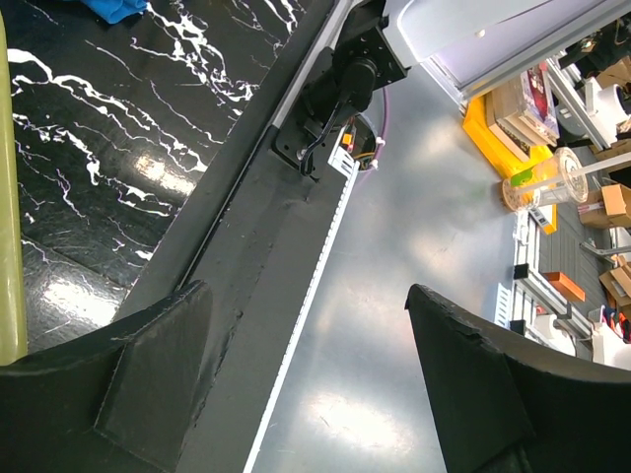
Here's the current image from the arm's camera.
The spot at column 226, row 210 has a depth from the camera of 39 centimeters.
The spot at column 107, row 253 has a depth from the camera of 32 centimeters.
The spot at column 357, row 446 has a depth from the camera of 41 centimeters.
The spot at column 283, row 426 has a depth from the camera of 37 centimeters.
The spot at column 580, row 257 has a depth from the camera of 289 centimeters.
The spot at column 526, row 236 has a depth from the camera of 75 centimeters.
